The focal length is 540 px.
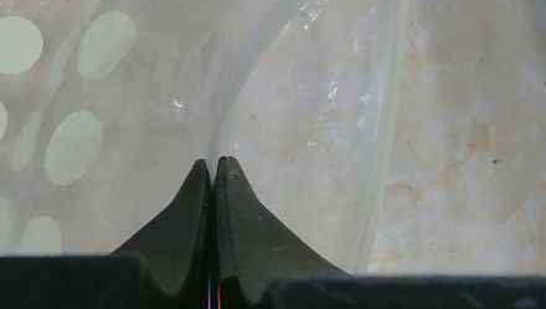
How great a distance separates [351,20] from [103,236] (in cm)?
18.1

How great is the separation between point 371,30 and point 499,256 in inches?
5.76

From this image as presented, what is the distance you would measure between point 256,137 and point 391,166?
3.10 inches

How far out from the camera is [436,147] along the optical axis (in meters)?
0.319

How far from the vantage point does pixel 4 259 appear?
0.033 m

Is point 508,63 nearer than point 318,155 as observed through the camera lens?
No

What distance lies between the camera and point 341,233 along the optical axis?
303 mm

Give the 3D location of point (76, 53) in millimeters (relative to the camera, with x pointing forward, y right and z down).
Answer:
(280, -108, -55)

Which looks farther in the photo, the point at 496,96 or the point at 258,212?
the point at 496,96

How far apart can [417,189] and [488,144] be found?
5.2 cm

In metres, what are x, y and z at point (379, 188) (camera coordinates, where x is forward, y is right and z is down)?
(0.308, 0.058, 0.018)

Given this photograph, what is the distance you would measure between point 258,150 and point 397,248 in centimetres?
9.4

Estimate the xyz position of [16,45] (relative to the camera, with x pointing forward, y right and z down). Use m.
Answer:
(0.274, -0.139, -0.059)

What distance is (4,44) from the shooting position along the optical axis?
0.894ft

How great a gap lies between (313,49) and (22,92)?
16.3cm

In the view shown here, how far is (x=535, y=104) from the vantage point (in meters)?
0.335

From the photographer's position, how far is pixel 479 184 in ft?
1.061

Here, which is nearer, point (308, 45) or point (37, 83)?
point (37, 83)

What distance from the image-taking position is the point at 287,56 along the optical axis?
0.304 meters

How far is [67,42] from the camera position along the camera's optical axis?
28.0cm

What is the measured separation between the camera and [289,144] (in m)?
0.301

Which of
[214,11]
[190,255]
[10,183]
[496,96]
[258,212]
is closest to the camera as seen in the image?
[190,255]

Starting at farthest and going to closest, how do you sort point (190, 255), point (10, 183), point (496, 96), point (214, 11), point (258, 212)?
point (496, 96)
point (214, 11)
point (10, 183)
point (258, 212)
point (190, 255)
